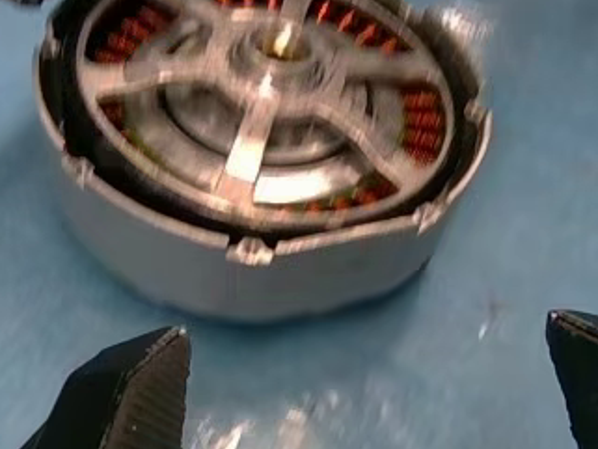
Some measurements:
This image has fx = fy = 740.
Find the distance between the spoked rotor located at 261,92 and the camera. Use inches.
6.2
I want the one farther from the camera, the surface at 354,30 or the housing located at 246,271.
surface at 354,30
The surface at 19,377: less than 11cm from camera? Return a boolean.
false
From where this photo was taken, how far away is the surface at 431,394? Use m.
0.155
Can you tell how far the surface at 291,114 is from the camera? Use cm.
15.6
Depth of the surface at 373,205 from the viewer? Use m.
0.146
